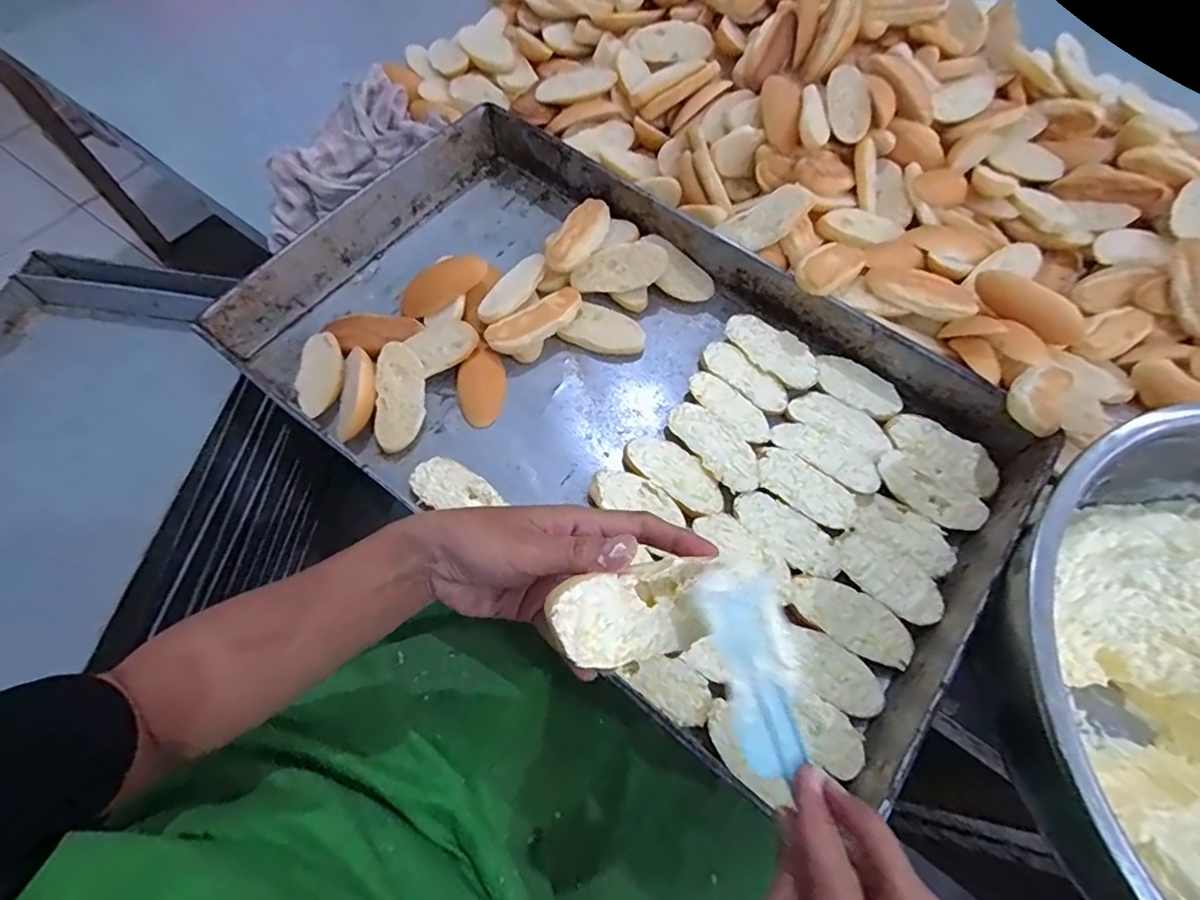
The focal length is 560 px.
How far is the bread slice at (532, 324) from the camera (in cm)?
51.1
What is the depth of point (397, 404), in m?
0.480
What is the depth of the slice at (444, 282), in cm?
52.5
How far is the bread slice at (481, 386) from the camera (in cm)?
50.2
